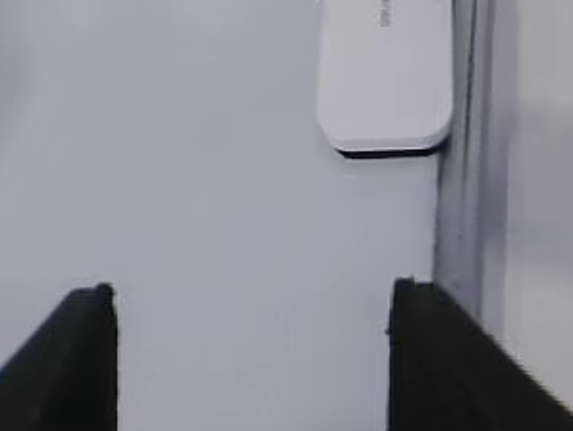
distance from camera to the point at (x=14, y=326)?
42.9 centimetres
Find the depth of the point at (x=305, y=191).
43.5 centimetres
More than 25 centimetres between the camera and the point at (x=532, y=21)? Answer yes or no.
Yes
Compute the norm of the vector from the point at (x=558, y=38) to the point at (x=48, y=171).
26.3 centimetres
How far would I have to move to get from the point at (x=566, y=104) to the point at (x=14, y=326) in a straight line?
27.6 centimetres
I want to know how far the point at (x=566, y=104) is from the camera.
43.8 centimetres
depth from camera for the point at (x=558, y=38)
45.5 centimetres
